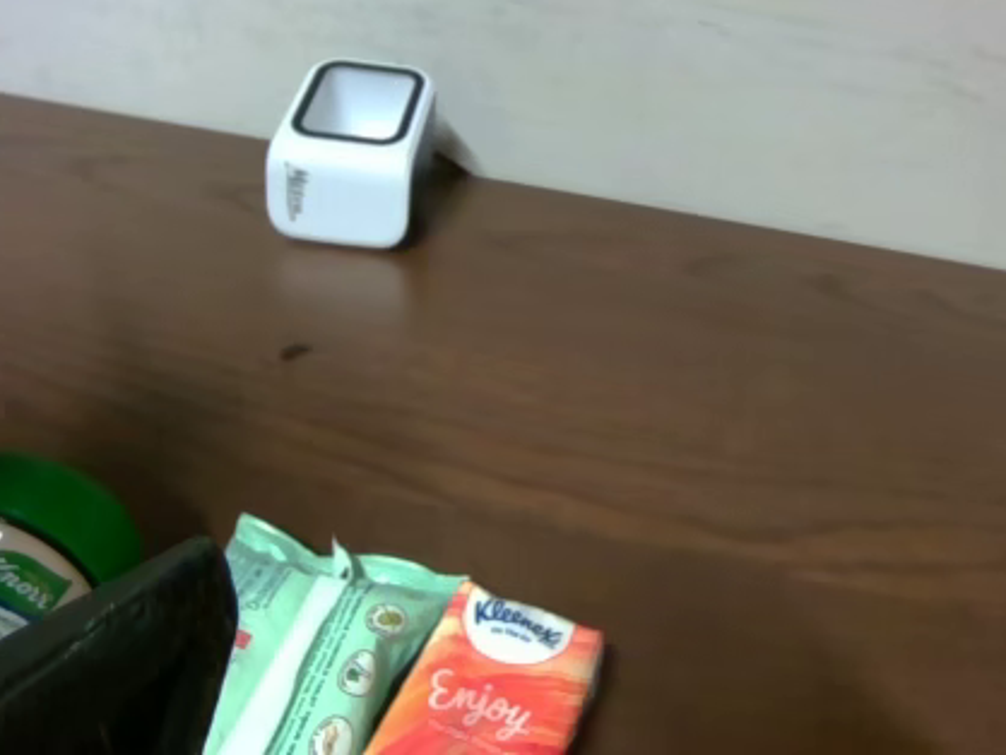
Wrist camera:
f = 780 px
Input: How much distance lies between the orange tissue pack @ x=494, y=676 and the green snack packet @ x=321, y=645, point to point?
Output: 51mm
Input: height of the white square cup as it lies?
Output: 84mm
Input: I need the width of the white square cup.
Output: 90mm
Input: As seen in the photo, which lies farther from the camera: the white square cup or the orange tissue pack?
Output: the white square cup
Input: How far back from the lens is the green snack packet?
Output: 224mm
